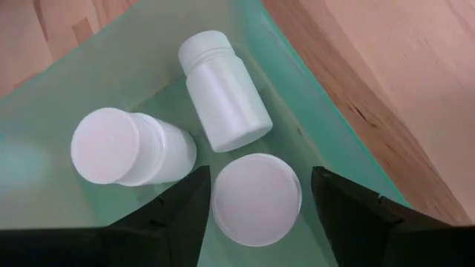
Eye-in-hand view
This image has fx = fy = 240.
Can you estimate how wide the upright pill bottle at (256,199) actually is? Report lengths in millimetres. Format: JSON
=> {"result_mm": 36}
